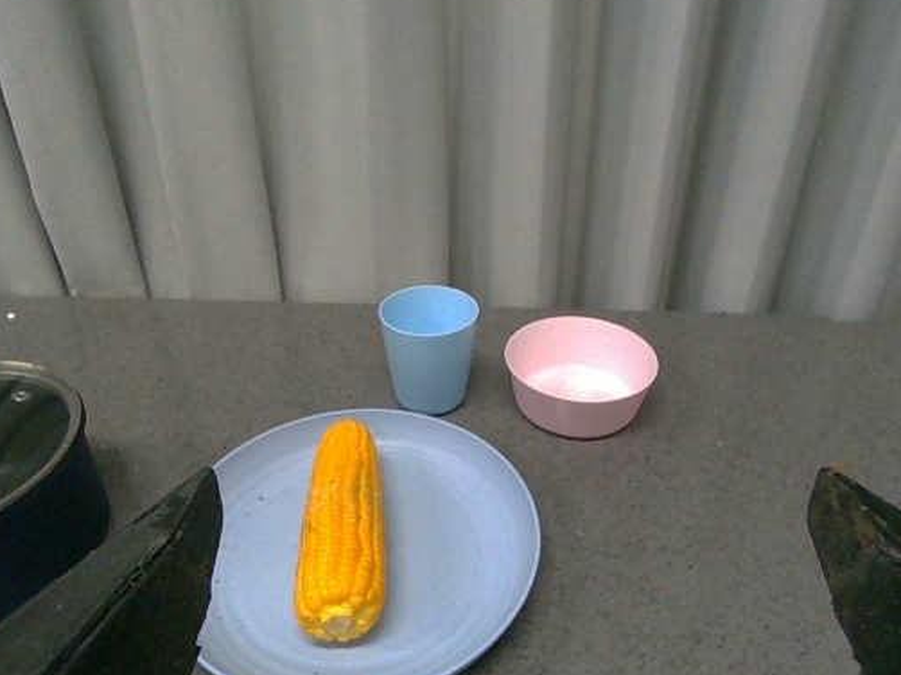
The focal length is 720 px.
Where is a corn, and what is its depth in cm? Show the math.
Location: (340, 577)
Edges: (302, 531), (383, 531)
Span in pixels = 383 − 302 = 81 px
Physical span ≈ 4.6 cm
Distance from the camera = focal length × physical span / span in pixels = 720 × 4.6 / 81 = 40.9 cm
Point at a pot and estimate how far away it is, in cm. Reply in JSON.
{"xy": [13, 456], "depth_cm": 45.6}
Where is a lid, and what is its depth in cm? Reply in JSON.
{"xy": [8, 420], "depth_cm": 46.7}
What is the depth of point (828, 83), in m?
0.635
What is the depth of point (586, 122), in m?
0.675
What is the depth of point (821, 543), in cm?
9.7
